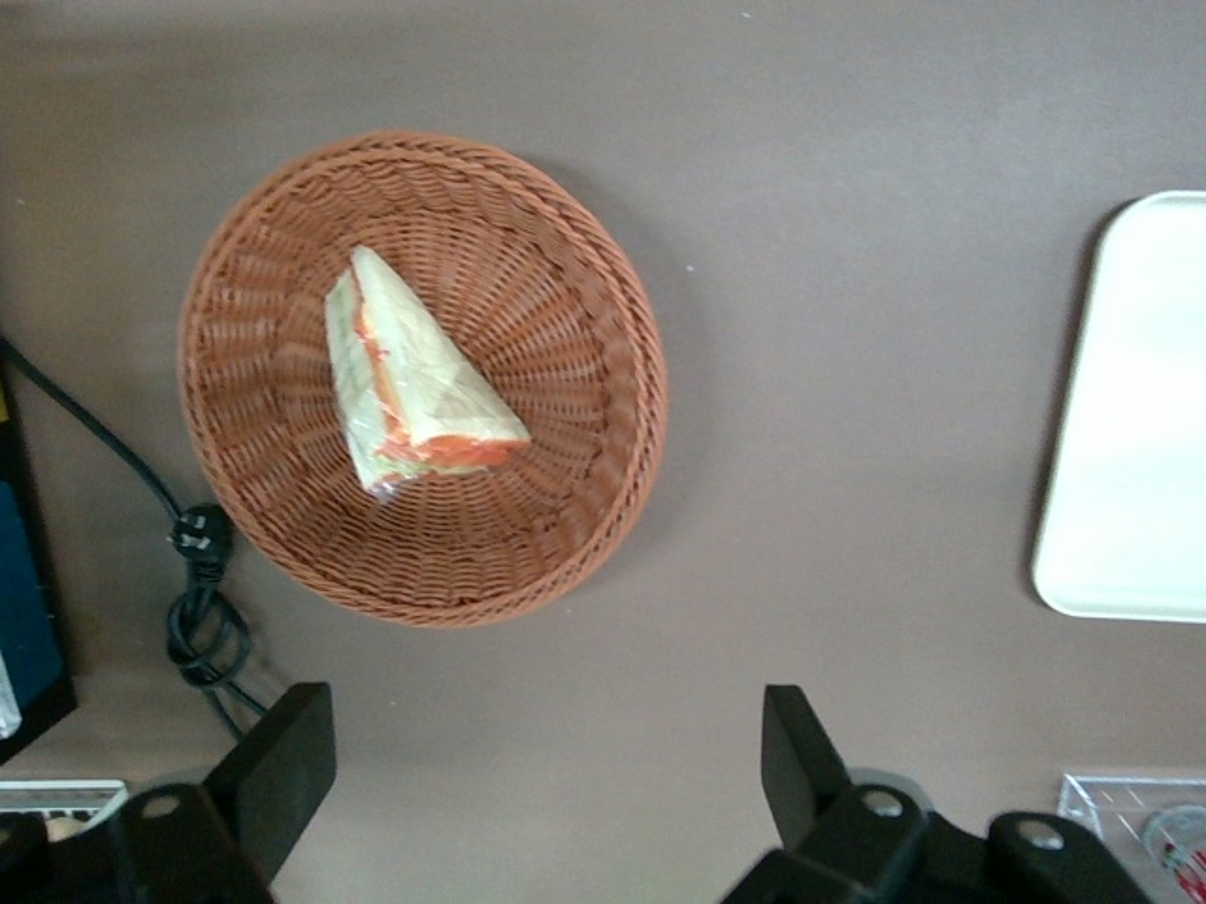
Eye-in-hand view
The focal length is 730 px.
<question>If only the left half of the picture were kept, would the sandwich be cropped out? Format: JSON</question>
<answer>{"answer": "no"}</answer>
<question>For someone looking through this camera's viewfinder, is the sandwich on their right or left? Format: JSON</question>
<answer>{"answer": "left"}</answer>
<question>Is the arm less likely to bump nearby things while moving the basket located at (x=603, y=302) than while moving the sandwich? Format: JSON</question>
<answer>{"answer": "no"}</answer>
